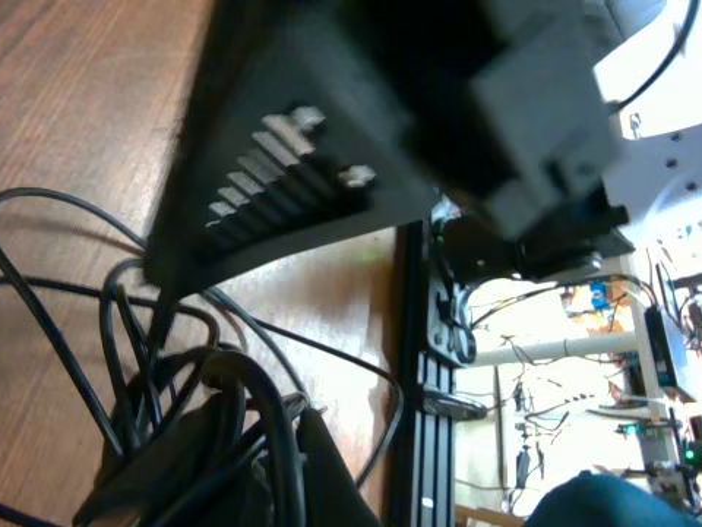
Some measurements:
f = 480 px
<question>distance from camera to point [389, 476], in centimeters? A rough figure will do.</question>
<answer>35</answer>
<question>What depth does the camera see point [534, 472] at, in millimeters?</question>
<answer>2307</answer>
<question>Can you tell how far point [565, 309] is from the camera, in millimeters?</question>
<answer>2889</answer>
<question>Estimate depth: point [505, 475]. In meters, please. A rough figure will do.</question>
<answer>2.27</answer>
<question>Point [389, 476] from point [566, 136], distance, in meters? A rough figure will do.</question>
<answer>0.31</answer>
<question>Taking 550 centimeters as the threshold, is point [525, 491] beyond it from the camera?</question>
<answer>No</answer>
